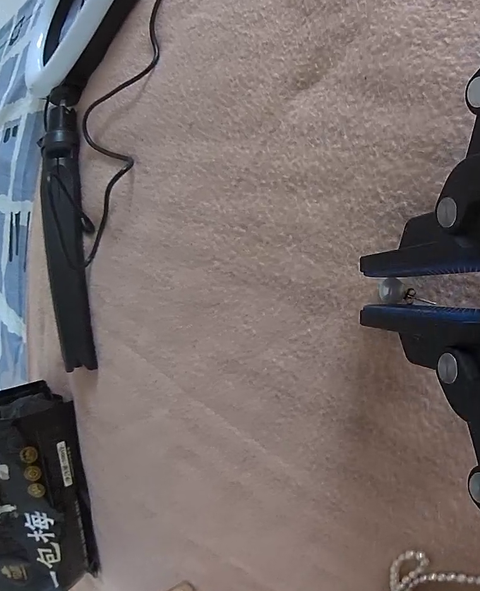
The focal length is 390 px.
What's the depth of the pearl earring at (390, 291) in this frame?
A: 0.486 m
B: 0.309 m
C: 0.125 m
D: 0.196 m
C
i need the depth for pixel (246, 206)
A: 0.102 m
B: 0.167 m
B
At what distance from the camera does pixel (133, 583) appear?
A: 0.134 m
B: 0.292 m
B
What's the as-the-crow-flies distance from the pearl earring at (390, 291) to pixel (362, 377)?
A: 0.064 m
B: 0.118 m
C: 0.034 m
C
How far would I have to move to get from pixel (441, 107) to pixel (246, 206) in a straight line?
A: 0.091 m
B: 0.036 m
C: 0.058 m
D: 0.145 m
A
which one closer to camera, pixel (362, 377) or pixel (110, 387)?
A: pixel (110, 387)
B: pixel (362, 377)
B
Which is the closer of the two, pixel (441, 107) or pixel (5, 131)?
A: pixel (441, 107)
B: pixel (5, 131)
A
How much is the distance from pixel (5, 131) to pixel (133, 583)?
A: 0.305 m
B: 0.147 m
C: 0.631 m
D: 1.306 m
C
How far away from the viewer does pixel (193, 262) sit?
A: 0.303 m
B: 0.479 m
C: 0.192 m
C
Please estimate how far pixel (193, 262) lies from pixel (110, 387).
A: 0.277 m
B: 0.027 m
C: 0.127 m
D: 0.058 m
C
